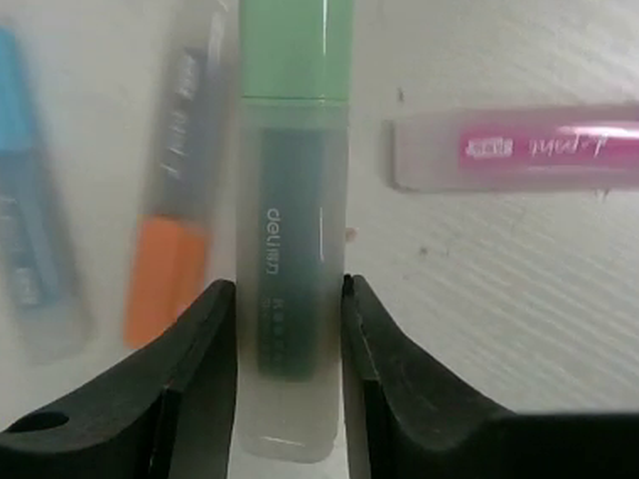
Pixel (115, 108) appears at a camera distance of 0.225 meters.
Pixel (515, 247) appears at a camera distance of 0.205 meters.
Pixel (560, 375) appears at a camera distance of 0.205 meters.
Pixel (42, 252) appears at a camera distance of 0.221 meters.
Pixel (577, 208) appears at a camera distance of 0.202 meters.
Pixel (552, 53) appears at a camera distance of 0.200 meters.
